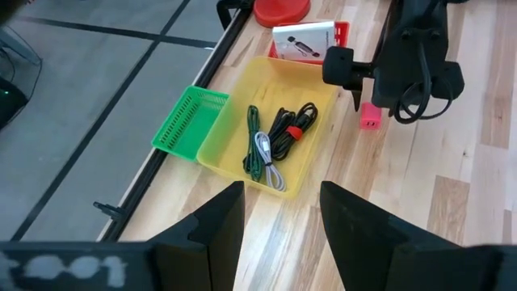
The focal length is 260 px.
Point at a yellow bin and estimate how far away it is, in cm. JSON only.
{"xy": [279, 83], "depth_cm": 57.9}
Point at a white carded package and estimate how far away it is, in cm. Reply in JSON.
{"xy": [304, 40], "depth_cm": 51.3}
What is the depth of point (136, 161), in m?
1.629
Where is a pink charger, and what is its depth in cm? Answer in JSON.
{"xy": [368, 122], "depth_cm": 46.8}
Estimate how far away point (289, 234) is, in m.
0.431
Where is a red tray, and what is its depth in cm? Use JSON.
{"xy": [342, 25], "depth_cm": 54.5}
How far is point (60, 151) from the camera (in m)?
1.821
